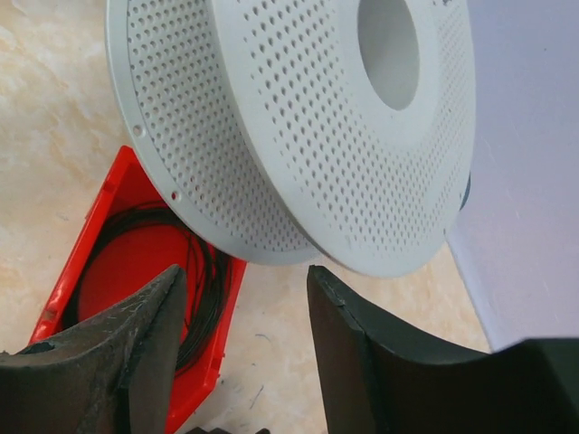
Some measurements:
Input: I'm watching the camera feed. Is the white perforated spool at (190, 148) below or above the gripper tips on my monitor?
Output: above
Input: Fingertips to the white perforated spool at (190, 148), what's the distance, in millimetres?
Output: 59 mm
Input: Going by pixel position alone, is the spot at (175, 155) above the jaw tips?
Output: yes
